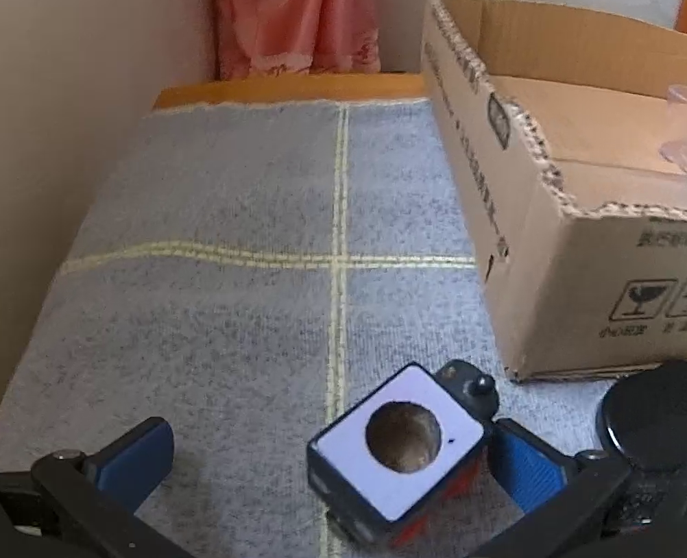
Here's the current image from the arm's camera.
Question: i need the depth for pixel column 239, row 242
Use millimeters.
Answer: 224 millimeters

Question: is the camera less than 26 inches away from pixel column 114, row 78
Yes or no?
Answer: yes

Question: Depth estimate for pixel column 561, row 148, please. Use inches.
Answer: 10.3 inches

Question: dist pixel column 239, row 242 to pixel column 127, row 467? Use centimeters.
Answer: 13.3 centimeters

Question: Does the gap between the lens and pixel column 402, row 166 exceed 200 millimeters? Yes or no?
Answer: yes

